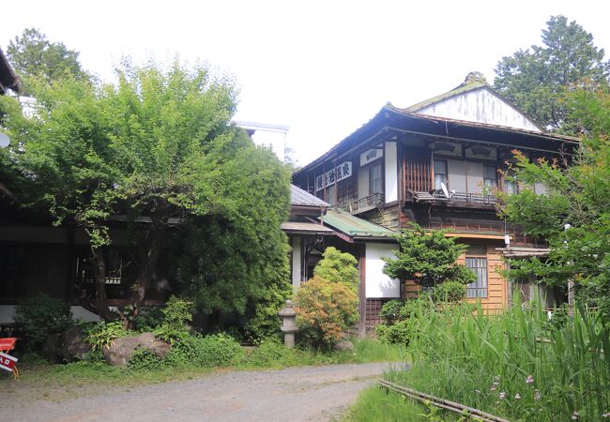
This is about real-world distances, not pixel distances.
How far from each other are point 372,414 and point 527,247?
42.2 ft

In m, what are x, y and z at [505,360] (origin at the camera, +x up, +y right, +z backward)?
(-1.69, 2.26, -5.28)

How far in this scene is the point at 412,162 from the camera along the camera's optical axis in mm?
15289

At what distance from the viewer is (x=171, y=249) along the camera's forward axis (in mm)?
11461

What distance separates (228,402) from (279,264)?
15.8ft

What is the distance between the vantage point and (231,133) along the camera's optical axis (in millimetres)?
10289

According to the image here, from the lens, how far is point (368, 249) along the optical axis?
46.5ft

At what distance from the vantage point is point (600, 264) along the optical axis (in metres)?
3.70

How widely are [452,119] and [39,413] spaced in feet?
44.0

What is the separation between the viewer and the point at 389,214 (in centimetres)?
1541

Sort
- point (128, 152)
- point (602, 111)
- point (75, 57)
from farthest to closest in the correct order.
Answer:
point (75, 57) > point (128, 152) > point (602, 111)

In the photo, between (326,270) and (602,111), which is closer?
(602,111)

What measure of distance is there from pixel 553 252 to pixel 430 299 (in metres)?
2.91

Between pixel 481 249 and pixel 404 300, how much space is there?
3.83 metres

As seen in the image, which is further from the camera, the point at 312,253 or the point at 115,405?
the point at 312,253

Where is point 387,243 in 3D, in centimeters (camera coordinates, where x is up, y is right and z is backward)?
(-99, 252, -1440)

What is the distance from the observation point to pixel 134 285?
403 inches

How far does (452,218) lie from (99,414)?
1206 centimetres

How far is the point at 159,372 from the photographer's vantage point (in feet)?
29.0

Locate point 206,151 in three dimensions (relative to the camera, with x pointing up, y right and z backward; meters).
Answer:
(1.27, -2.09, -9.98)

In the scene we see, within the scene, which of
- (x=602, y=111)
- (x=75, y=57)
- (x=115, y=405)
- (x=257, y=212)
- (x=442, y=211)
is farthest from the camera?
(x=75, y=57)

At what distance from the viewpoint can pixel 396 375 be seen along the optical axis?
664 centimetres

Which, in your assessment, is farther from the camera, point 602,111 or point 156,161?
point 156,161
